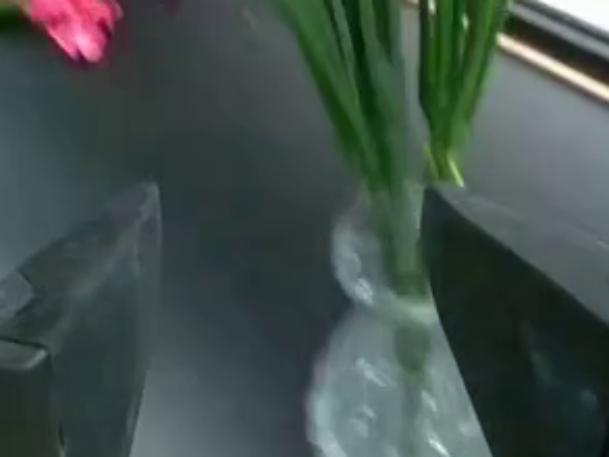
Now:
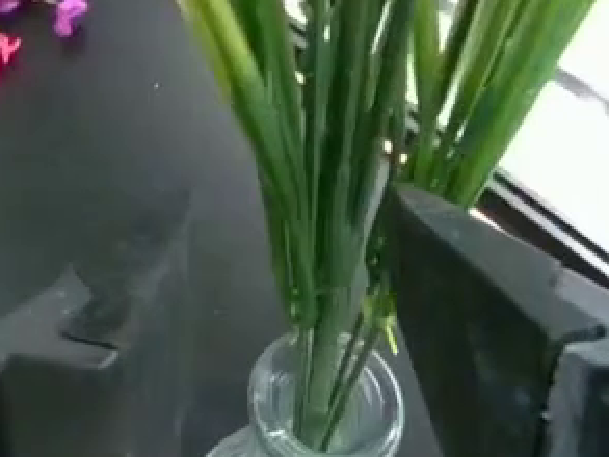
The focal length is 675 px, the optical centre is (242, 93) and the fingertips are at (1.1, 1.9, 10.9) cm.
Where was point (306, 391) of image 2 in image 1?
[392, 251]
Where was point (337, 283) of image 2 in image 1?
[391, 127]
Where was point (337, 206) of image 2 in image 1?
[369, 49]
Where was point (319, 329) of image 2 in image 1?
[388, 181]
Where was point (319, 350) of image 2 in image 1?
[395, 205]
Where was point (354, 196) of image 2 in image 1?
[384, 36]
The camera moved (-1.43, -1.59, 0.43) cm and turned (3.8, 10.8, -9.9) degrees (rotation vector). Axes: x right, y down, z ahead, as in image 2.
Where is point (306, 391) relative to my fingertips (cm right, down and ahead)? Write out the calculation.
In image 1: (392, 251)
Lens distortion: small
With the camera's turn undone = (392, 251) rotated by (-3.8, -10.8, 9.9) degrees = (232, 308)
Parallax in y = 308 - 391 = -83 px
Pixels from centre = 308 - 93 = 215 px
Depth = (focal length * move down - pixels from centre * move ahead) / parallax = (675 * (-1.59) - 215 * 0.43) / (-83) = (-1073.25 - 92.45) / (-83) = -1165.7 / (-83) = 14.0 cm
Right of the camera = (x - centre x) * depth / focal length = (306 - 242) * 14.0 / 675 = 1.3 cm
Down from the camera = (y - centre y) * depth / focal length = (391 - 93) * 14.0 / 675 = 6.2 cm
Offset = (right, down, depth) - fingertips = (1.3, 6.2, 14.0) - (1.1, 1.9, 10.9) = (0.2, 4.3, 3.1) cm
Is that point where the fingertips would close? no
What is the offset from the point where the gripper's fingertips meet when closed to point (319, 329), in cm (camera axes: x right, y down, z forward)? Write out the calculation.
In image 1: (388, 181)
Lens distortion: small
With the camera's turn undone = (388, 181) rotated by (-3.8, -10.8, 9.9) degrees = (239, 237)
Parallax in y = 237 - 329 = -92 px
Pixels from centre = 237 - 93 = 144 px
Depth = (focal length * move down - pixels from centre * move ahead) / parallax = (675 * (-1.59) - 144 * 0.43) / (-92) = (-1073.25 - 61.92) / (-92) = -1135.17 / (-92) = 12.3 cm
Right of the camera = (x - centre x) * depth / focal length = (319 - 242) * 12.3 / 675 = 1.4 cm
Down from the camera = (y - centre y) * depth / focal length = (329 - 93) * 12.3 / 675 = 4.3 cm
Offset = (right, down, depth) - fingertips = (1.4, 4.3, 12.3) - (1.1, 1.9, 10.9) = (0.3, 2.4, 1.4) cm
Is that point where the fingertips would close? no
